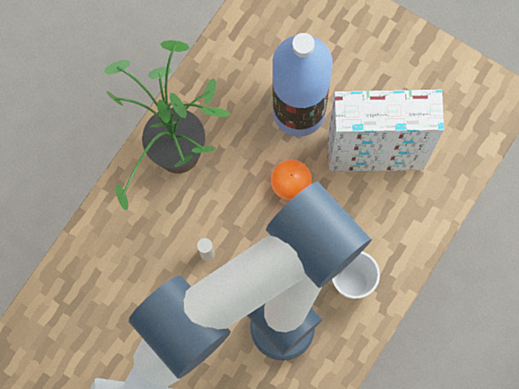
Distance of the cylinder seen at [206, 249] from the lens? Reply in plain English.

Depth: 1.71 metres.

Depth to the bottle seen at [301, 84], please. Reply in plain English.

1.59 metres.

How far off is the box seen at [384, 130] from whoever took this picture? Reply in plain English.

About 1.59 metres.

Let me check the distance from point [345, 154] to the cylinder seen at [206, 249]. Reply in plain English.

~0.26 metres

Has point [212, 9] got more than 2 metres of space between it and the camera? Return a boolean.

true

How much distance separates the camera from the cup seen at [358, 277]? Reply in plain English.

It's roughly 1.77 metres from the lens.

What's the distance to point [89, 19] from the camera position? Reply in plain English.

Around 2.84 metres.

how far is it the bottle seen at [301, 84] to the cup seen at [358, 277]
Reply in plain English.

About 0.35 metres.

